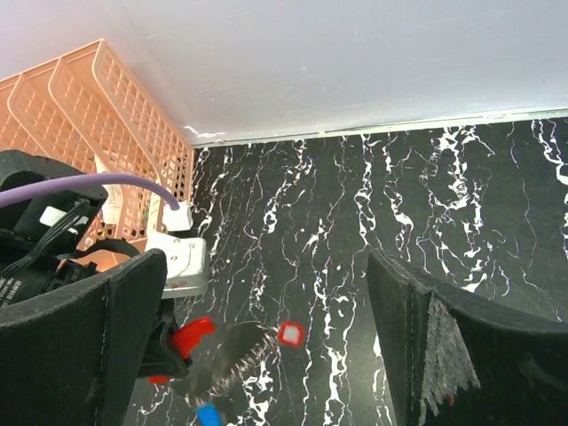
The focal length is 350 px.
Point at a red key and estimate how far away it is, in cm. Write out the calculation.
Pixel: (290, 333)
Opposite edges: (279, 329), (304, 338)
Apparent span = sqrt((304 - 279)^2 + (338 - 329)^2) = 27 px
Real span ≈ 3.7 cm
Depth = focal length * real span / apparent span = 350 * 3.7 / 27 = 48.0 cm
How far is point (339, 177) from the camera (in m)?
0.601
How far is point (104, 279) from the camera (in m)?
0.102
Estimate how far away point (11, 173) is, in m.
0.220
